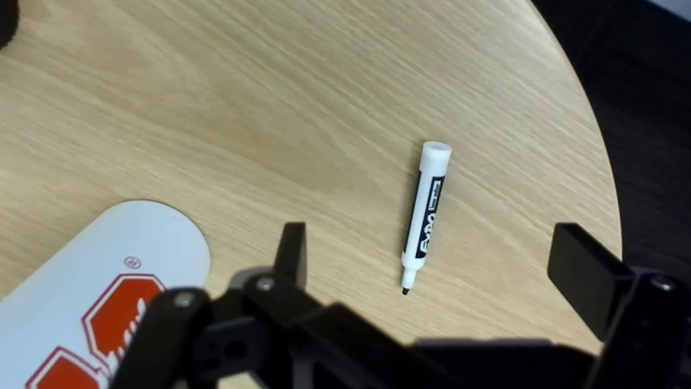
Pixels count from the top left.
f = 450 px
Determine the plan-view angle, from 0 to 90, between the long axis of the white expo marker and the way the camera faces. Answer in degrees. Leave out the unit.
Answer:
5
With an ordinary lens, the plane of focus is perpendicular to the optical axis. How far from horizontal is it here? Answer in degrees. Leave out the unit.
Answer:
24
